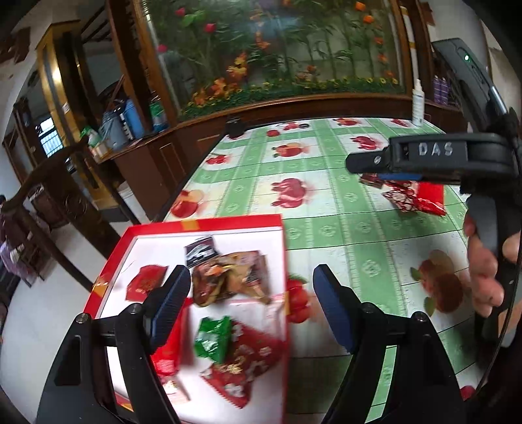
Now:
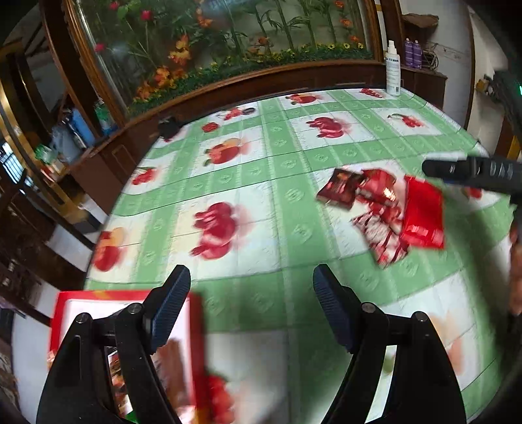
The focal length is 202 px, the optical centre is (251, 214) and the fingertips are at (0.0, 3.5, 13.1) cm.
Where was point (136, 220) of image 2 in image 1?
[214, 186]
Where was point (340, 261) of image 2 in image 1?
[376, 213]
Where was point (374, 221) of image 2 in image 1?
[397, 195]
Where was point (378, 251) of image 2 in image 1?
[401, 210]
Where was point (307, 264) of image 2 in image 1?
[356, 212]
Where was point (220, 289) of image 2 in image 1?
[297, 223]
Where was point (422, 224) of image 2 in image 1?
[429, 199]
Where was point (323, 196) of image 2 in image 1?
[363, 180]
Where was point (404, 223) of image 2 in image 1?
[417, 197]
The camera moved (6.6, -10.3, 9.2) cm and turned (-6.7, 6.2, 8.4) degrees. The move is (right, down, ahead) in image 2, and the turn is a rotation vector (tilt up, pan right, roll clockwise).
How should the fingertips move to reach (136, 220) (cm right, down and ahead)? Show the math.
Same point in image 1: (214, 186)
Lens distortion: significant, but it mostly cancels in the depth
Corrected for the turn = (214, 186) rotated by (6.7, -6.2, -8.4) degrees = (184, 168)
Disparity in y = 168 - 220 = -52 px
Pixels from centre = 168 - 214 = -46 px
Depth = (focal length * move down - pixels from centre * move ahead) / disparity = (202 * (-10.3) - (-46) * 9.2) / (-52) = (-2080.6 - (-423.2)) / (-52) = -1657.4 / (-52) = 31.9 cm
Right of the camera: about -20.6 cm
Down from the camera: about 1.1 cm
Offset = (right, down, depth) - fingertips = (-20.6, 1.1, 31.9) - (0.0, 3.5, 13.1) = (-20.6, -2.4, 18.8) cm
Between the fingers? no
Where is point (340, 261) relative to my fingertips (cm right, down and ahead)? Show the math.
Same point in image 1: (376, 213)
Lens distortion: too large to triangulate
Depth: about 17.9 cm
Right of the camera: about 8.7 cm
Down from the camera: about 4.7 cm
Offset = (right, down, depth) - fingertips = (8.7, 4.7, 17.9) - (0.0, 3.5, 13.1) = (8.7, 1.2, 4.8) cm
Between the fingers? no
